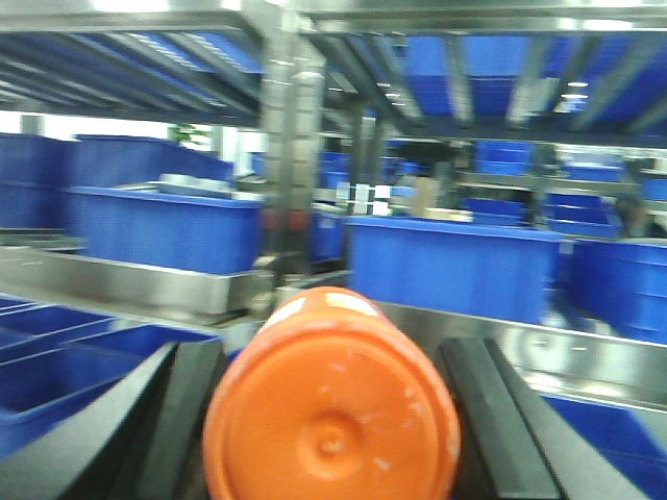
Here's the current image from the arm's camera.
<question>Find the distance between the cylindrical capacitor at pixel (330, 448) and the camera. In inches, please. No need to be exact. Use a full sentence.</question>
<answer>The distance from the camera to the cylindrical capacitor at pixel (330, 448) is 4 inches.</answer>
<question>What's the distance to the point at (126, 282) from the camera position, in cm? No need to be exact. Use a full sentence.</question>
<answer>Looking through the camera, the point at (126, 282) is about 107 centimetres away.</answer>
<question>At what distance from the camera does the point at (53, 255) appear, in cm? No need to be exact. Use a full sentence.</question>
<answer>The distance between the lens and the point at (53, 255) is 111 centimetres.</answer>
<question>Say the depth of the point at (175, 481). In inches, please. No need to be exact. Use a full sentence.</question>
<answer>Looking through the camera, the point at (175, 481) is about 3 inches away.</answer>
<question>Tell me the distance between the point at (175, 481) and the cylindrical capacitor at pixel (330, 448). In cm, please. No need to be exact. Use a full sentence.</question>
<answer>The point at (175, 481) and the cylindrical capacitor at pixel (330, 448) sit about 3 centimetres from each other.</answer>
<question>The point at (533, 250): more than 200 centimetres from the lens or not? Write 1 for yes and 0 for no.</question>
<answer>0</answer>
